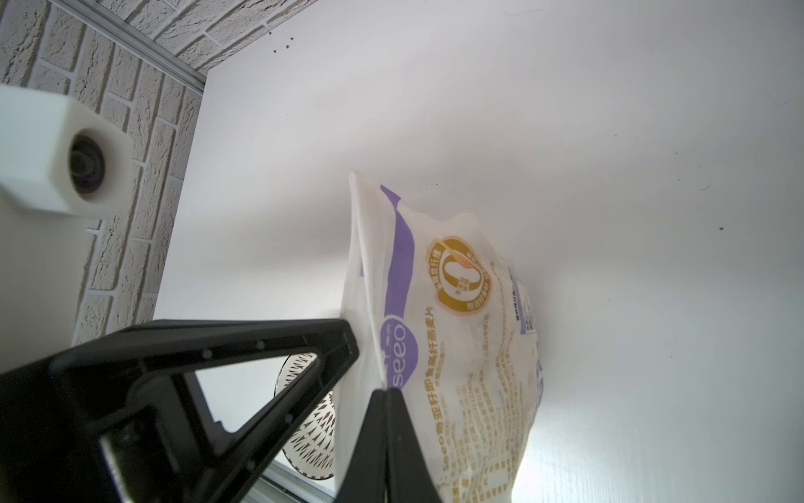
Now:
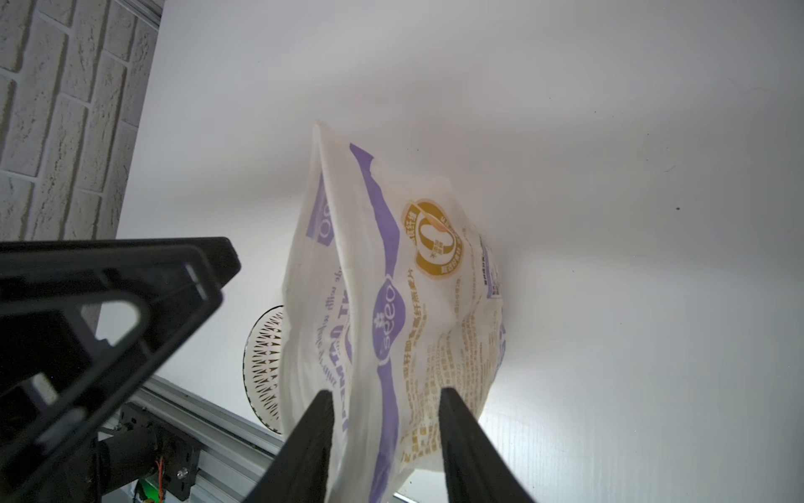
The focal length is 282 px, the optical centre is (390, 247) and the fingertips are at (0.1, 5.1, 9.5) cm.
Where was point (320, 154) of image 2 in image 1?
[355, 200]
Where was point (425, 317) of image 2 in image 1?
[443, 355]
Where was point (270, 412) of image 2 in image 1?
[307, 462]
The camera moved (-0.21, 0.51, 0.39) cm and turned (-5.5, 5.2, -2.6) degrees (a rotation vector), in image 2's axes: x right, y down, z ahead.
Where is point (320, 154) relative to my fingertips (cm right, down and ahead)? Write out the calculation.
Same point in image 1: (355, 200)
Lens distortion: small, but non-square pixels can throw off triangulation
Depth ~ 11.5 cm
Right of the camera ~ -2.8 cm
Down from the camera ~ -3.5 cm
From the fingertips = (right, down, depth) - fingertips = (-2.8, -3.5, 11.5) - (0.1, 5.1, 9.5) = (-2.9, -8.6, 2.0) cm
If I closed now, would that point be between the fingertips? no
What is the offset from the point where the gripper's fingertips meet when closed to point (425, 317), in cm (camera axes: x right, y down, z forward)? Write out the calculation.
Same point in image 1: (443, 355)
Lens distortion: small, but non-square pixels can throw off triangulation
Depth ~ 13.4 cm
Right of the camera ~ 1.7 cm
Down from the camera ~ 3.1 cm
From the fingertips = (right, down, depth) - fingertips = (1.7, 3.1, 13.4) - (0.1, 5.1, 9.5) = (1.6, -2.0, 3.9) cm
If I closed now, would that point be between the fingertips? no
